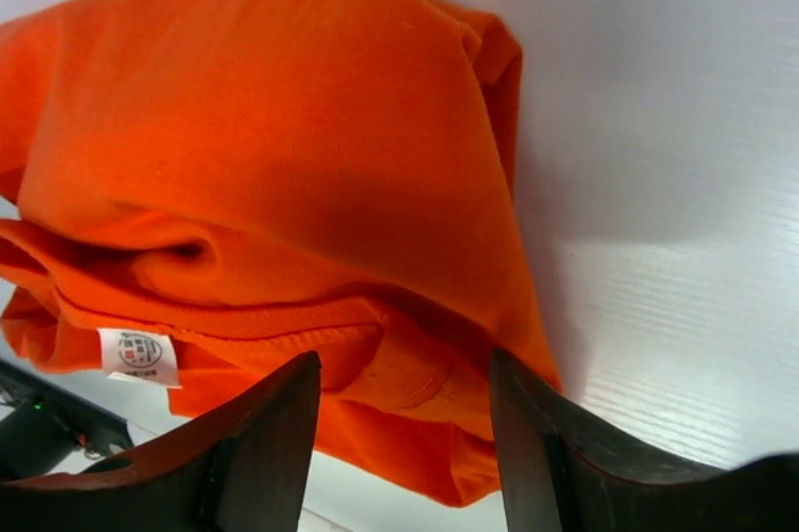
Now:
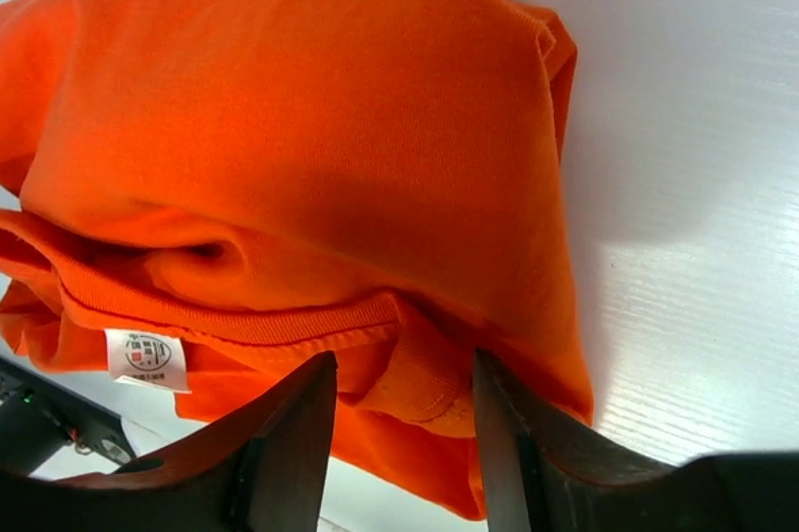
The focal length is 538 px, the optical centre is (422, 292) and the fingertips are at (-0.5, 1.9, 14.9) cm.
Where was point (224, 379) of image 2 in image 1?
[213, 377]
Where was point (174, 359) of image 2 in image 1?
[165, 356]
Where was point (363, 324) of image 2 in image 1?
[337, 321]
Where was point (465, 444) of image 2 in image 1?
[446, 429]
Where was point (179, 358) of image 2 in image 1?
[170, 355]
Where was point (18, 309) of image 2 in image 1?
[21, 314]
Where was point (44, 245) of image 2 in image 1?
[38, 251]
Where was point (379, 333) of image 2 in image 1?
[354, 332]
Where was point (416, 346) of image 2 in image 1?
[396, 336]
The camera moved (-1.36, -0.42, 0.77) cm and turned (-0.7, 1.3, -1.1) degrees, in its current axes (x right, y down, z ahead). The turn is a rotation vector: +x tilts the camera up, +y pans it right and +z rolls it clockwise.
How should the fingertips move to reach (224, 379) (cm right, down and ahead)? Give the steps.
Match in image 1: (213, 377)
Lens distortion: small
Corrected for the turn = (213, 377) rotated by (0.7, -1.3, 1.1) degrees = (198, 367)
Parallax in x = 198 - 224 = -26 px
Pixels from centre = 198 - 422 = -224 px
Depth = (focal length · move right - pixels from centre · move ahead) / parallax = (538 · (-1.36) - (-224) · 0.77) / (-26) = (-731.68 - (-172.48)) / (-26) = -559.2 / (-26) = 21.5 cm
Right of the camera = (x - centre x) · depth / focal length = (224 - 422) · 21.5 / 538 = -7.9 cm
Down from the camera = (y - centre y) · depth / focal length = (379 - 292) · 21.5 / 538 = 3.5 cm
From the fingertips = (right, down, depth) - fingertips = (-7.9, 3.5, 21.5) - (-0.5, 1.9, 14.9) = (-7.4, 1.6, 6.6) cm
Would the fingertips close on that exact spot? no
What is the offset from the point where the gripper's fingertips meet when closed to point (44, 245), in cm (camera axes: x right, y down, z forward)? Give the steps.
Match in image 1: (38, 251)
Lens distortion: small
Corrected for the turn = (38, 251) rotated by (0.7, -1.3, 1.1) degrees = (20, 236)
Parallax in x = 20 - 44 = -24 px
Pixels from centre = 20 - 422 = -402 px
Depth = (focal length · move right - pixels from centre · move ahead) / parallax = (538 · (-1.36) - (-402) · 0.77) / (-24) = (-731.68 - (-309.54)) / (-24) = -422.14 / (-24) = 17.6 cm
Right of the camera ≈ -12.6 cm
Down from the camera ≈ -1.6 cm
From the fingertips = (right, down, depth) - fingertips = (-12.6, -1.6, 17.6) - (-0.5, 1.9, 14.9) = (-12.1, -3.5, 2.7) cm
Would the fingertips close on that exact spot? no
